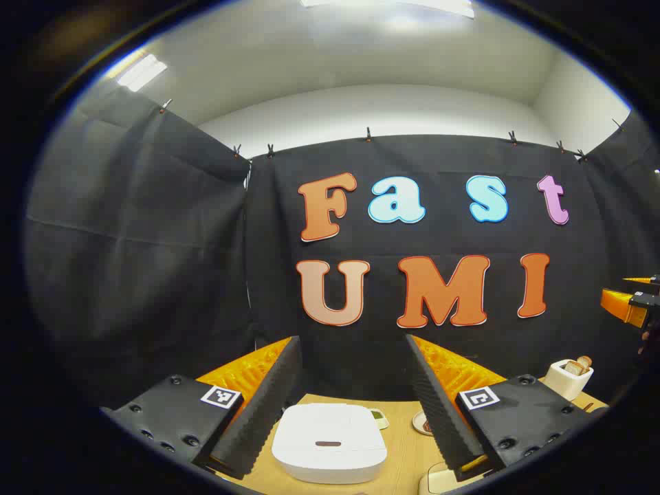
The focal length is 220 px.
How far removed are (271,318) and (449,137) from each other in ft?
4.361

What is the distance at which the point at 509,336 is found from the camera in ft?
1.808

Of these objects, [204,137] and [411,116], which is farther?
[411,116]

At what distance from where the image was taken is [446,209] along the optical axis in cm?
76.4

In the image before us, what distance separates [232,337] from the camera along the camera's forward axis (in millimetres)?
831

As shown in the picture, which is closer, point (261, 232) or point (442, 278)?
point (442, 278)

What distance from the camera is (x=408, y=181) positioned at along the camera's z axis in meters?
0.857

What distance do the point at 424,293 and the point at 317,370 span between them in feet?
2.076

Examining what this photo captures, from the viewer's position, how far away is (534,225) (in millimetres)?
572

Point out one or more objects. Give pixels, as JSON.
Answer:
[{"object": "small pale dish", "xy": [379, 417]}, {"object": "worktop", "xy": [403, 454]}, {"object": "small plate", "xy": [421, 423]}]

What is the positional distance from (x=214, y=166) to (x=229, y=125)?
1312 mm

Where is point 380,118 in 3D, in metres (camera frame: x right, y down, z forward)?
(0.369, -1.162, 1.430)

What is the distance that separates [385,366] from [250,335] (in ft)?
2.116

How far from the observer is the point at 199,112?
171.4 centimetres

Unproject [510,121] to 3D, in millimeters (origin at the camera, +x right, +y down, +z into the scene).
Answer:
(1407, -1186, 1023)

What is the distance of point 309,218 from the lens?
100.1cm

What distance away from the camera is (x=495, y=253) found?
64.5 cm

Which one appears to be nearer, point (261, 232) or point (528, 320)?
point (528, 320)
